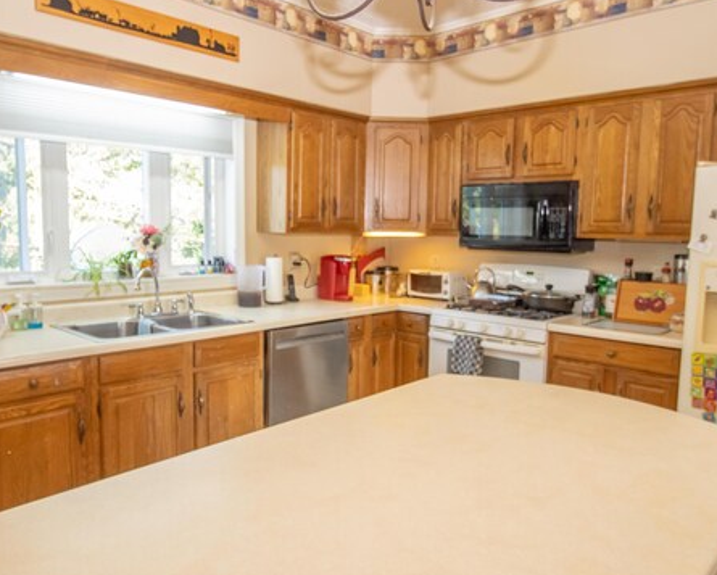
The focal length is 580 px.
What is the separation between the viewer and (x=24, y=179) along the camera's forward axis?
285 centimetres

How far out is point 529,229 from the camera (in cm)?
357

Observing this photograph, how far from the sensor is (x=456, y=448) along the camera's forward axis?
1373 millimetres

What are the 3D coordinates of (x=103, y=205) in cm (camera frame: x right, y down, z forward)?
(-140, -45, 316)

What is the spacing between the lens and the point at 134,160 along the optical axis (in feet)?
10.7

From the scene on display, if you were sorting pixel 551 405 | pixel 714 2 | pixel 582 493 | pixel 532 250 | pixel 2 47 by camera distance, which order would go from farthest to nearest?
1. pixel 532 250
2. pixel 714 2
3. pixel 2 47
4. pixel 551 405
5. pixel 582 493

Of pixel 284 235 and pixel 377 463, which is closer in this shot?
pixel 377 463

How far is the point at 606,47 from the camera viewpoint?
10.9 feet

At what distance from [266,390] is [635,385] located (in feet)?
6.31

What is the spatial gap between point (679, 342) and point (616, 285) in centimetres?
77

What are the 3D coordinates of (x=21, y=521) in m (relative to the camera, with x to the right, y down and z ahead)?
(-0.58, 0.41, 0.99)

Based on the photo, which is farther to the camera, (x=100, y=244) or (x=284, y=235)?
(x=284, y=235)

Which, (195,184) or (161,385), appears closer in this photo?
(161,385)

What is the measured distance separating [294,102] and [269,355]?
162cm

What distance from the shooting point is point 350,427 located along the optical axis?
4.94ft

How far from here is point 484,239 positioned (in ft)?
12.4

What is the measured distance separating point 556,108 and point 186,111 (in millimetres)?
2223

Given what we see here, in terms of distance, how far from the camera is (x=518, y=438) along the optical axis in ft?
4.73

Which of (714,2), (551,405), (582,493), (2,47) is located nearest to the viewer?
(582,493)

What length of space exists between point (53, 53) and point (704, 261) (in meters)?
3.04

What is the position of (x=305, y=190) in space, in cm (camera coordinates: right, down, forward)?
(-35, -62, 373)

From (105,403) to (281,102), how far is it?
208cm

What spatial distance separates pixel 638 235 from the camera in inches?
127
